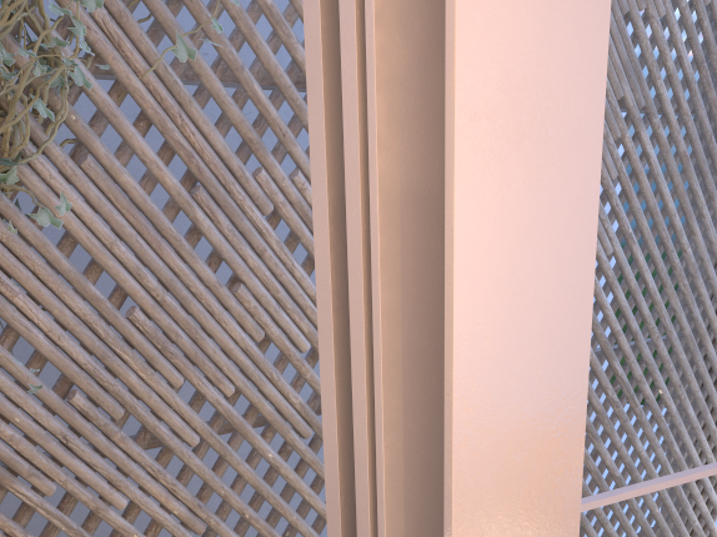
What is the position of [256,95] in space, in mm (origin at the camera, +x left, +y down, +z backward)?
(234, -359, -2702)

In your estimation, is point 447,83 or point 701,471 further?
point 701,471

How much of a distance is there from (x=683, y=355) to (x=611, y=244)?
2.20 ft

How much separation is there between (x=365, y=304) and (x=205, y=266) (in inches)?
69.5

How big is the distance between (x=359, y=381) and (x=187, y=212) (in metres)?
1.76

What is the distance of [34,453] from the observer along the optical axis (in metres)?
2.22

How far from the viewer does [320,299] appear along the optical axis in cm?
89

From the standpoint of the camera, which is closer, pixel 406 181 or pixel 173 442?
pixel 406 181

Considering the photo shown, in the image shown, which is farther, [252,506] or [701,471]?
[252,506]

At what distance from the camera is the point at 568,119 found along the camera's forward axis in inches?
32.9

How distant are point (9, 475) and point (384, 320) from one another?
5.22 feet

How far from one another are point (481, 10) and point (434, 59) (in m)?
0.09

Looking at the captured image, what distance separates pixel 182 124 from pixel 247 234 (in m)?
0.28

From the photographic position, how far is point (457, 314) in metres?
0.77

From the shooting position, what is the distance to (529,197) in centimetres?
81

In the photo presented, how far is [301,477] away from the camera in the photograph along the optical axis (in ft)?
9.36

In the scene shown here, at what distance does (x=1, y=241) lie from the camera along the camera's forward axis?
88.0 inches

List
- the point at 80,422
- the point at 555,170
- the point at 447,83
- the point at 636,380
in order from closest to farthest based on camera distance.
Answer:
the point at 447,83, the point at 555,170, the point at 80,422, the point at 636,380

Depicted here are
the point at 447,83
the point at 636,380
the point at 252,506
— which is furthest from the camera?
the point at 636,380

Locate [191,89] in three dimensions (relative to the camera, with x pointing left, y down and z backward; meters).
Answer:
(0.58, -0.57, -4.10)

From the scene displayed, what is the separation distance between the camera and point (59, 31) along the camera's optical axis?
2415 millimetres

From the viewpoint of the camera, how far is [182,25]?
4.09 metres

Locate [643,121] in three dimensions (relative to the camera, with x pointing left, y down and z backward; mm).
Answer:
(-958, -443, -4004)
